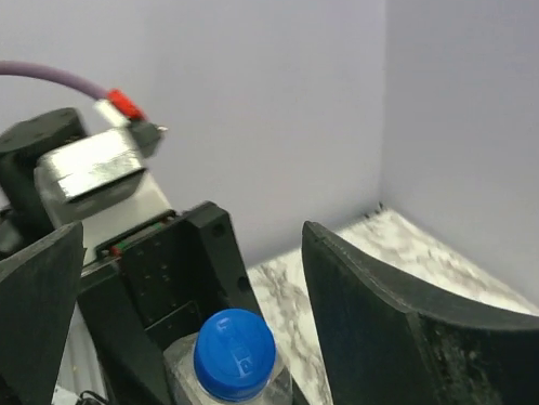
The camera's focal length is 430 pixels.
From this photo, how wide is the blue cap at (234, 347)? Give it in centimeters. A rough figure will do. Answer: 3 centimeters or so.
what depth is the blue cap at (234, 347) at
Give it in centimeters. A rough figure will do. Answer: I'd estimate 15 centimeters.
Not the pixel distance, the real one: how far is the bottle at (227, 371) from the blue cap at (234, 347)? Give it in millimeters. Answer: roughly 9 millimeters
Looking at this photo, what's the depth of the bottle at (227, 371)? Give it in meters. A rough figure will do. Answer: The camera is 0.15 meters from the bottle at (227, 371).
